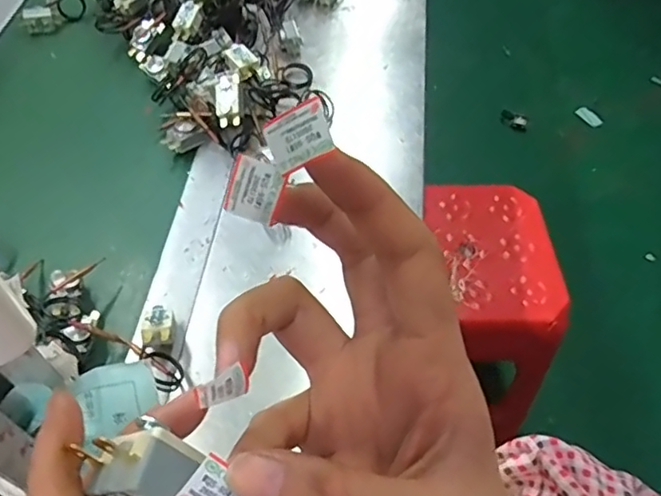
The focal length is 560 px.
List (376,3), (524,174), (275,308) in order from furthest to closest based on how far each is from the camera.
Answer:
(524,174)
(376,3)
(275,308)

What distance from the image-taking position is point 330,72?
2.478 ft

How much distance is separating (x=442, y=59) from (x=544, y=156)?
46.6 centimetres

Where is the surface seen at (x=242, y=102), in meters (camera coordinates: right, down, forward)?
(-0.101, -0.165, 0.635)

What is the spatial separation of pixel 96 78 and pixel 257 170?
2.400ft

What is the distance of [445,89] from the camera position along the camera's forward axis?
6.291ft

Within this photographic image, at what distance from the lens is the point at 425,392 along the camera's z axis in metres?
0.160

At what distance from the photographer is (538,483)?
1.049ft

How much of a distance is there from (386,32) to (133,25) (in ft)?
1.134

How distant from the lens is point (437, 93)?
6.315 feet

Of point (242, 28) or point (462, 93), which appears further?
point (462, 93)

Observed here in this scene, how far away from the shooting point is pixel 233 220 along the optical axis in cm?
58.5

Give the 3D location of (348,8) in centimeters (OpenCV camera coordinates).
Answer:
(2.5, -35.1, 83.2)

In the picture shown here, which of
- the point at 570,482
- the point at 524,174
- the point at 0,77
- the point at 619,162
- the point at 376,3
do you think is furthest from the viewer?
the point at 524,174

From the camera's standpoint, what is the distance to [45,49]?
2.500 ft

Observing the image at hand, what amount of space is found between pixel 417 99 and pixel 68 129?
49.9 centimetres

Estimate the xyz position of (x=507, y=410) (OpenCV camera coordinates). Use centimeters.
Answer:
(32.5, 30.1, 104.5)

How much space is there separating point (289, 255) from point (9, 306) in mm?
437

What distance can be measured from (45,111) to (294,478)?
79.3cm

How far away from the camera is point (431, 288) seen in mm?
165

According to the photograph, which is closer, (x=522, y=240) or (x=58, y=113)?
(x=58, y=113)

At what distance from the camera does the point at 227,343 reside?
16.2 centimetres

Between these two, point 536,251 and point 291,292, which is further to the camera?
point 536,251
